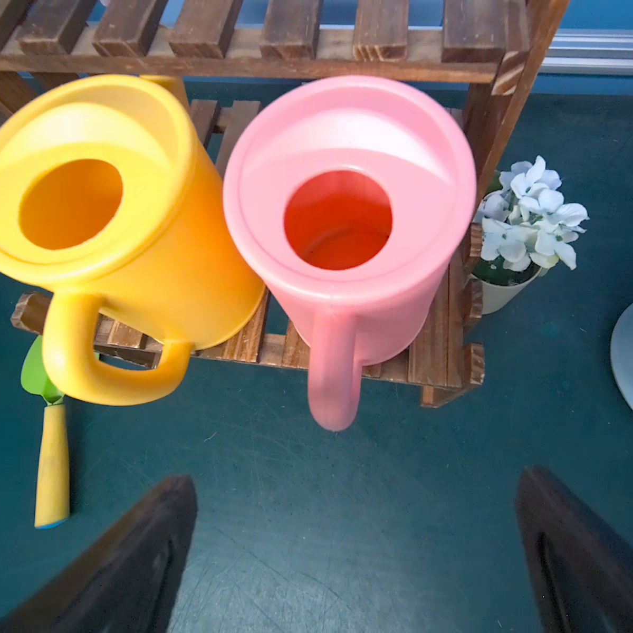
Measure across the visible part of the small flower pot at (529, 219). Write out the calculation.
True span ≈ 8.5 cm
Edge pixels: (495, 189), (542, 276)
Span in the image = √((542 − 495)² + (276 − 189)²) = 99 px
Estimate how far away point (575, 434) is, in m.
0.342
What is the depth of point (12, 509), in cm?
35.5
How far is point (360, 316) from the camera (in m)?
0.131
